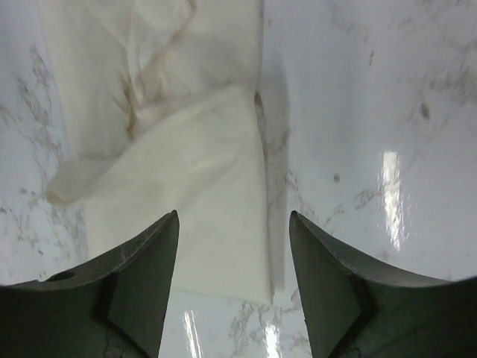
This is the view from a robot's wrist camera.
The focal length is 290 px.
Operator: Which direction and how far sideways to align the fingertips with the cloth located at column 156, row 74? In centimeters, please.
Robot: 7.6 cm to the left
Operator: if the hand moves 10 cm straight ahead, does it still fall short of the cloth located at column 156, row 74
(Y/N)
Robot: Y
